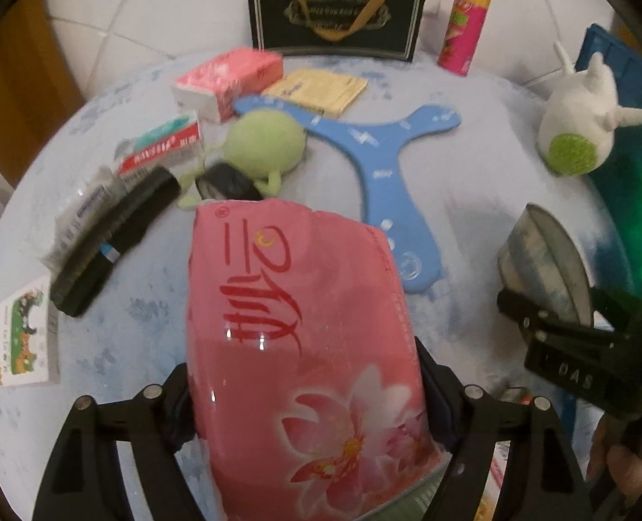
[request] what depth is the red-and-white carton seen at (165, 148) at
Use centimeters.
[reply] 20.7 centimeters or so.
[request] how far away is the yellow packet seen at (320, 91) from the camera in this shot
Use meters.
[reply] Around 0.266 meters.
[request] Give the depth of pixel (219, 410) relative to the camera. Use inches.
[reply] Looks like 2.4 inches.
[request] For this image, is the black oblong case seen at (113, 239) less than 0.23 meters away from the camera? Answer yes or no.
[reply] yes
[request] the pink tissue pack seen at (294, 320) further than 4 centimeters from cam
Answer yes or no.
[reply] yes
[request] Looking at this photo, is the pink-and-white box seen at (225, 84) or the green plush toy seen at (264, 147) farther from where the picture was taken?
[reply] The pink-and-white box sits farther back.
